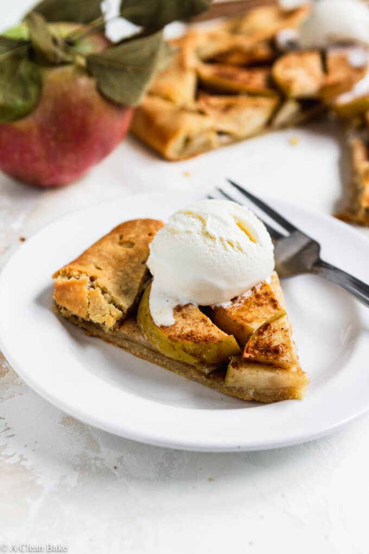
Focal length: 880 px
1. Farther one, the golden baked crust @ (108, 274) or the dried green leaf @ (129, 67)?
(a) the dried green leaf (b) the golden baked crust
a
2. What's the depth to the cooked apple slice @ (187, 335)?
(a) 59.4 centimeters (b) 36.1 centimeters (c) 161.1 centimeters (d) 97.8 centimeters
b
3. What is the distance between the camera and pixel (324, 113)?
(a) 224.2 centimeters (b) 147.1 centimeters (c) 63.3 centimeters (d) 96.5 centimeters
c
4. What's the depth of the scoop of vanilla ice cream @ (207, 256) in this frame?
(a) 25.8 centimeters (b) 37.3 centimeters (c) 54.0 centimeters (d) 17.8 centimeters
b
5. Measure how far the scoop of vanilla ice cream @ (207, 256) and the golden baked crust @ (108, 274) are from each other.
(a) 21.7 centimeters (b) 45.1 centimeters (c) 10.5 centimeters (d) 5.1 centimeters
d
